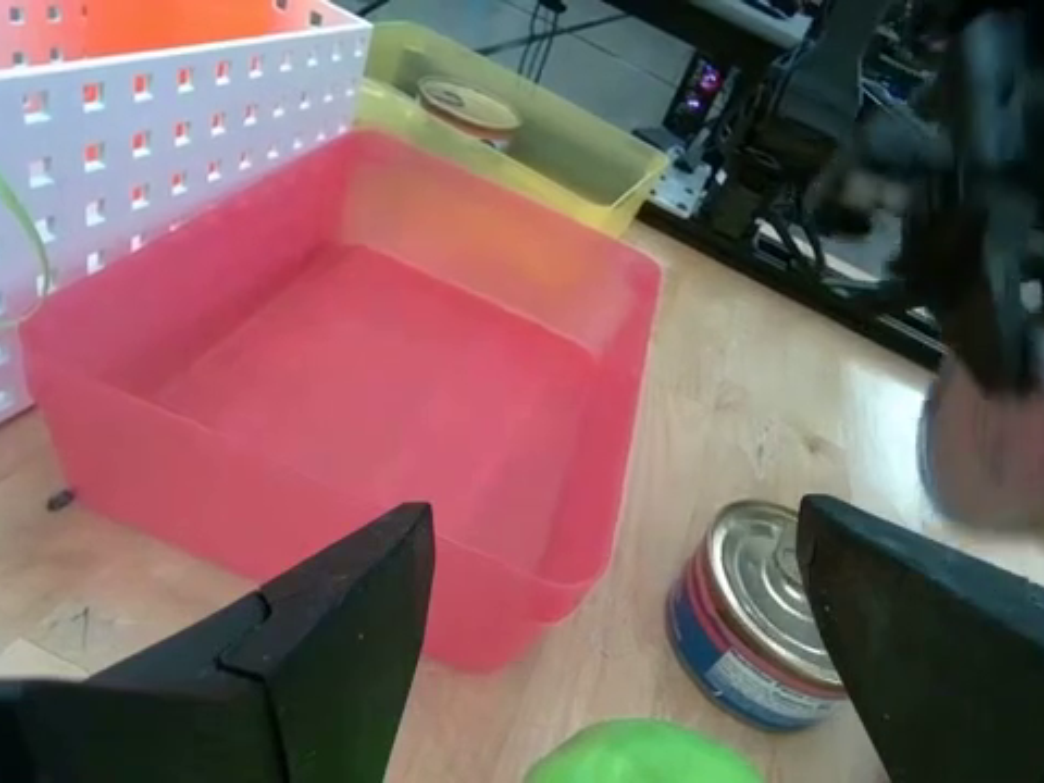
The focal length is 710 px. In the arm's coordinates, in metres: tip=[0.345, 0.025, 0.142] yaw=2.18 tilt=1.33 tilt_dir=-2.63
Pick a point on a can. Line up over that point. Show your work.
Can: pixel (742, 627)
Where the gripper would land: below the picture
Error right in the picture ≈ 0.105 m
Error up in the picture ≈ 0.082 m
Picture right, in the arm's axes = (cos(yaw), sin(yaw)) = (cos(2.18), sin(2.18)) = (-0.572, 0.820)
Picture up, in the arm's axes = (-sin(yaw), cos(yaw)) = (-0.820, -0.572)
Move = error right · picture right + error up · picture up = 0.105 · (-0.572, 0.820) + 0.082 · (-0.820, -0.572) = (-0.127, 0.039) m
New position = tip + move = (0.345, 0.025) + (-0.127, 0.039) = (0.218, 0.064) m
Distance to move = √((-0.127)² + 0.039²) = 0.133 m
Lined up before the move (within 0.02 m)? 0.133 ≥ 0.02, so no
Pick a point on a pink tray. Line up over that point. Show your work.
Pink tray: pixel (359, 349)
Where the gripper would land: below the picture
Error right in the picture ≈ -0.059 m
Error up in the picture ≈ 0.225 m
Picture right, in the arm's axes = (cos(yaw), sin(yaw)) = (cos(2.18), sin(2.18)) = (-0.572, 0.820)
Picture up, in the arm's axes = (-sin(yaw), cos(yaw)) = (-0.820, -0.572)
Move = error right · picture right + error up · picture up = -0.059 · (-0.572, 0.820) + 0.225 · (-0.820, -0.572) = (-0.151, -0.177) m
New position = tip + move = (0.345, 0.025) + (-0.151, -0.177) = (0.194, -0.152) m
Distance to move = √((-0.151)² + (-0.177)²) = 0.233 m
Lined up before the move (within 0.02 m)? 0.233 ≥ 0.02, so no
